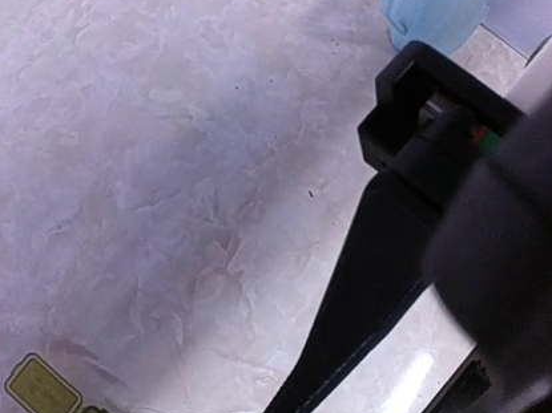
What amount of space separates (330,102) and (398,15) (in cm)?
9.5

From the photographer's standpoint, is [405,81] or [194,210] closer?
[405,81]

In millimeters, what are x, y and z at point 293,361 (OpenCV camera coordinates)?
(10, 95, 278)

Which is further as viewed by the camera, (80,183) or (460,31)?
(460,31)

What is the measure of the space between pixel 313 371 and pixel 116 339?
203 mm

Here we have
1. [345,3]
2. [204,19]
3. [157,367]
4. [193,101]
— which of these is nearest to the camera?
[157,367]

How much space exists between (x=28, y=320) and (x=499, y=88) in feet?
1.469

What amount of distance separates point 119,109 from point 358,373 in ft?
0.821

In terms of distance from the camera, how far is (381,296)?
0.090 metres

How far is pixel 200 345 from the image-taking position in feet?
0.894

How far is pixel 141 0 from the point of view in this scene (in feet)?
1.260

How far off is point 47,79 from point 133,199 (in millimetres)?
132

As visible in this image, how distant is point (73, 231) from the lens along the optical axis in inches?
11.33

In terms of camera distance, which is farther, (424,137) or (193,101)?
(193,101)

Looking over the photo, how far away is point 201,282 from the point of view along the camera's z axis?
0.290 meters

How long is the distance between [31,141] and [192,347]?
0.613ft

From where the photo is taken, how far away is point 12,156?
30.1cm

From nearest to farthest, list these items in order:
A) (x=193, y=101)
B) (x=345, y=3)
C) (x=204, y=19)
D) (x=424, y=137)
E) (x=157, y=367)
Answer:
(x=424, y=137), (x=157, y=367), (x=193, y=101), (x=204, y=19), (x=345, y=3)

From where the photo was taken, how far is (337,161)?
346 mm

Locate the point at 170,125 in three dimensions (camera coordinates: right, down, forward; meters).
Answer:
(-0.077, -0.059, 0.334)

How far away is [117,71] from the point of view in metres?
0.347

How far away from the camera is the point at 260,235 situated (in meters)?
0.310

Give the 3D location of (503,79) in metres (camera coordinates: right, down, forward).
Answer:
(0.229, -0.131, 0.426)
